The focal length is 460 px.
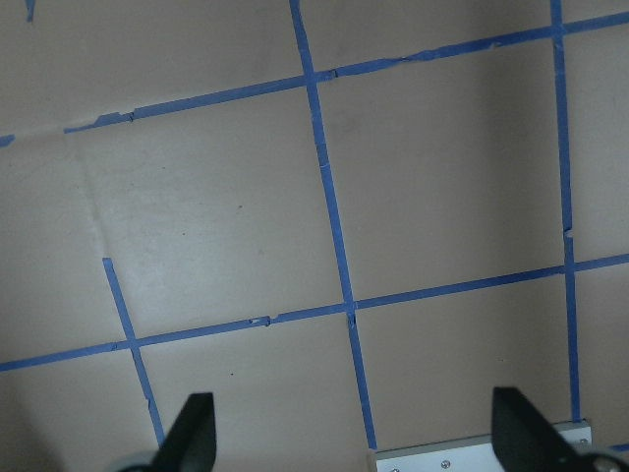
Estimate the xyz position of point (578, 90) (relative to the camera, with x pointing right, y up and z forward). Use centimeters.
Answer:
(25.9, 14.3, 45.0)

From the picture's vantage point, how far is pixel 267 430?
1.800 feet

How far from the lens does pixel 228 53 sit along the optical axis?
1.452ft

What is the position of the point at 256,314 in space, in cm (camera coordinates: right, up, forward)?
(-6.8, -8.7, 51.1)

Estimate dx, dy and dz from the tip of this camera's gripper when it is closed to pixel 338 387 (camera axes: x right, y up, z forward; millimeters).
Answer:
(14, -120, 374)

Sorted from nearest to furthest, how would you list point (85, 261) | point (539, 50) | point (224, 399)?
point (539, 50)
point (85, 261)
point (224, 399)

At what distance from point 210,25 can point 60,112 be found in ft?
0.57

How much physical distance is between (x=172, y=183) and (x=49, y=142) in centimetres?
12.9

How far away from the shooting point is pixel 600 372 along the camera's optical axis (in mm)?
528

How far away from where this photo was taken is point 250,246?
0.49 metres

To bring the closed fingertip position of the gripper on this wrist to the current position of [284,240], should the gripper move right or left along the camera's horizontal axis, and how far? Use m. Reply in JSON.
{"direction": "left", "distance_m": 0.046}

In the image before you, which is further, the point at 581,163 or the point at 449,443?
the point at 449,443

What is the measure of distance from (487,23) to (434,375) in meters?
0.38

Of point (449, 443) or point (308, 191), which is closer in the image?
point (308, 191)

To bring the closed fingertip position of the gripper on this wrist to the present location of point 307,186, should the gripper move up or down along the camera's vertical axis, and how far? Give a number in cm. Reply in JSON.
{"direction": "up", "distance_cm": 10.9}

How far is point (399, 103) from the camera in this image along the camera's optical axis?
0.45 metres

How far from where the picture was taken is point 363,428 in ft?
1.80

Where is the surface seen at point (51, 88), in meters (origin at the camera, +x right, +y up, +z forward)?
(-0.262, 0.147, 0.451)

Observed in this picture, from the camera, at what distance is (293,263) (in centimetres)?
49.6

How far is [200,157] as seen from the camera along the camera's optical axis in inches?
18.41

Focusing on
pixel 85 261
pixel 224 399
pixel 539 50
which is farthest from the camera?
pixel 224 399

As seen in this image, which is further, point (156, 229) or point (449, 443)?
point (449, 443)

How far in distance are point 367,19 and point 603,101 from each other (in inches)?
9.81

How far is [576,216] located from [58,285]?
1.850 ft

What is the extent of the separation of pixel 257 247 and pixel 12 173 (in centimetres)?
26.4

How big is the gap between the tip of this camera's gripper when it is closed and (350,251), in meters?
0.34

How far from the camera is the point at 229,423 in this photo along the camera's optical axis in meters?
0.55
